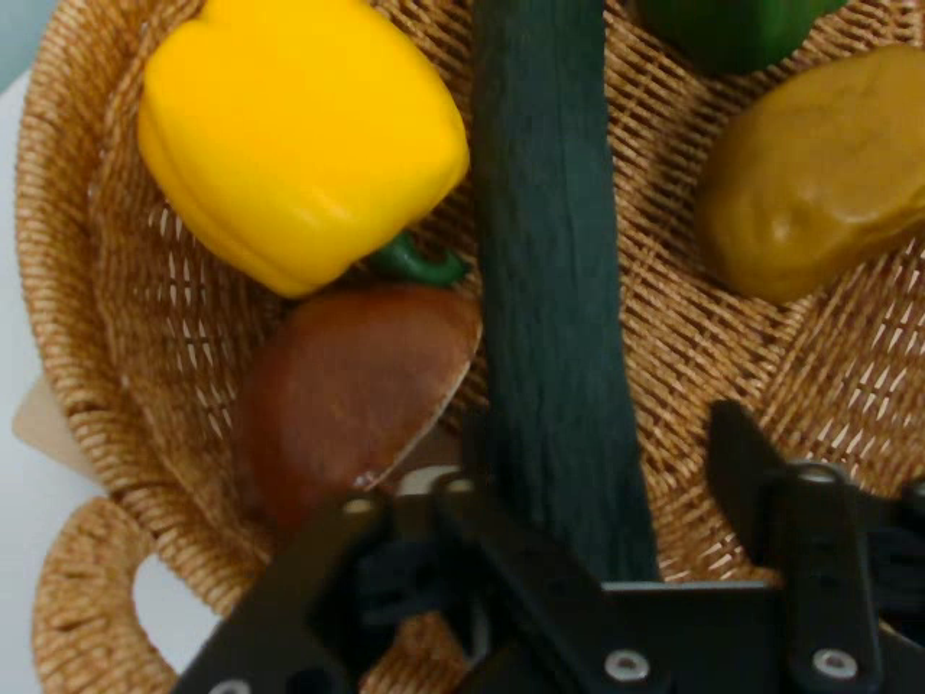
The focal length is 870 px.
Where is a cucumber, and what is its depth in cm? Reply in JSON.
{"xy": [554, 275], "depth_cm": 21.9}
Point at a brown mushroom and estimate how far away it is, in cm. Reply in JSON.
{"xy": [346, 405], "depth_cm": 20.6}
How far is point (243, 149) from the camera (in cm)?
20.7
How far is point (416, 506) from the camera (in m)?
0.149
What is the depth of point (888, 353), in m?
0.270
